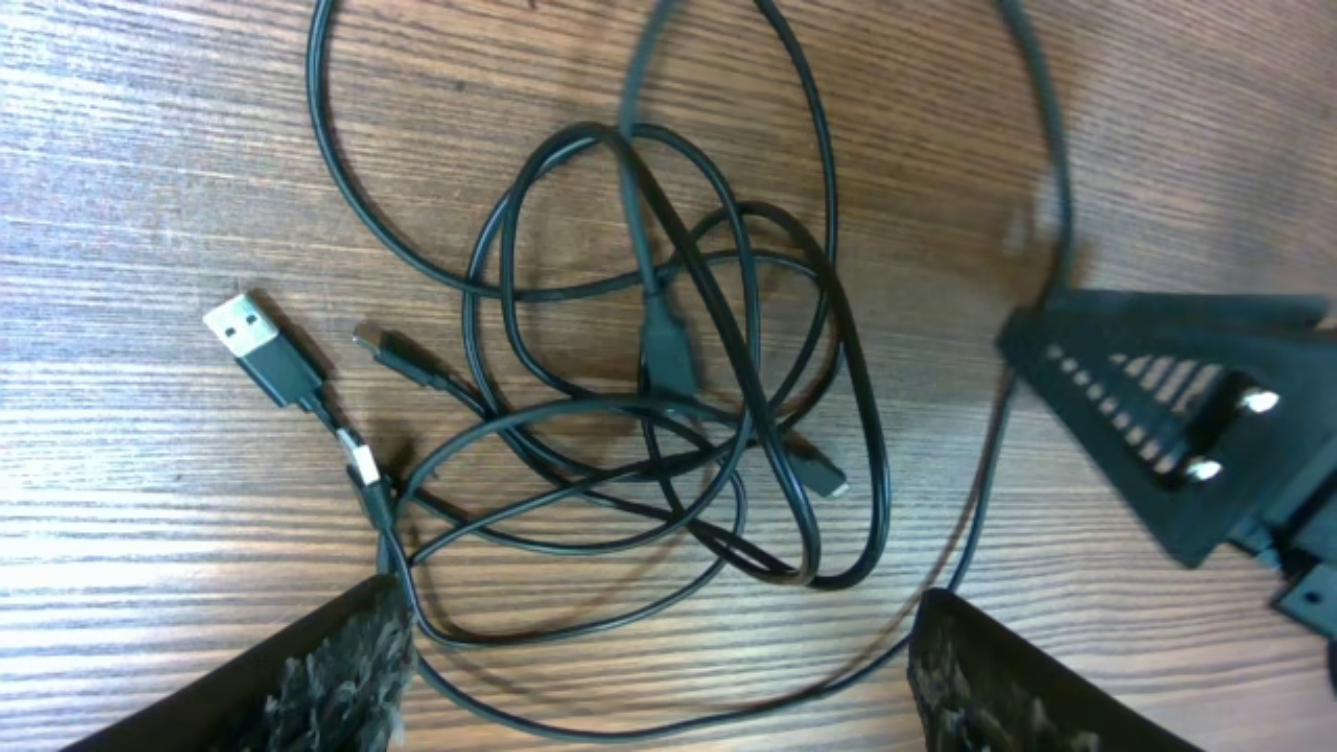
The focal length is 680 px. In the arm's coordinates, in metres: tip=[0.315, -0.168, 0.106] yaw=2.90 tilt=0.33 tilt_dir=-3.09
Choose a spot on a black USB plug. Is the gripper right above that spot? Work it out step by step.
Black USB plug: at (285, 372)
Going straight down, the gripper lands at: (542, 354)
Gap right in the picture ~ -0.068 m
Gap up in the picture ~ 0.004 m
Picture right, in the arm's axes = (cos(yaw), sin(yaw)) = (cos(2.90), sin(2.90)) = (-0.971, 0.239)
Picture up, in the arm's axes = (-sin(yaw), cos(yaw)) = (-0.239, -0.971)
Move = gap right * picture right + gap up * picture up = -0.068 * (-0.971, 0.239) + 0.004 * (-0.239, -0.971) = (0.065, -0.020) m
New position = tip + move = (0.315, -0.168) + (0.065, -0.020) = (0.380, -0.188) m
Distance to move = sqrt(0.065**2 + (-0.020)**2) = 0.068 m
Lined up (within 0.02 m)? 0.068 >= 0.02, so no
